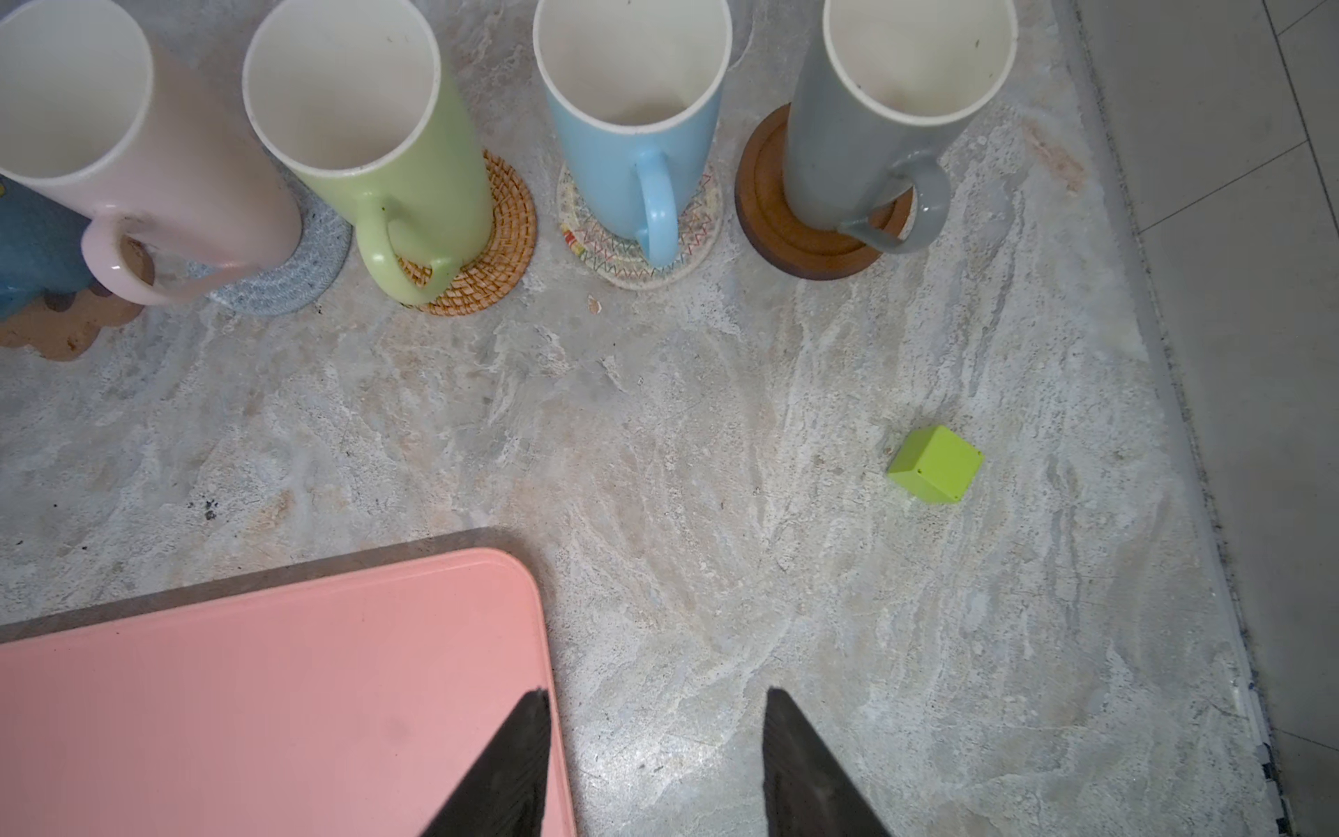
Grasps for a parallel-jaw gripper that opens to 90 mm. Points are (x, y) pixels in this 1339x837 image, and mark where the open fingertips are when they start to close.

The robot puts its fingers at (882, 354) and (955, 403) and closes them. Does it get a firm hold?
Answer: No

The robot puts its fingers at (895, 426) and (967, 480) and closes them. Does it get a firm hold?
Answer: Yes

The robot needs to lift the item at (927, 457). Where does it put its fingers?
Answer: [[870, 497], [975, 426]]

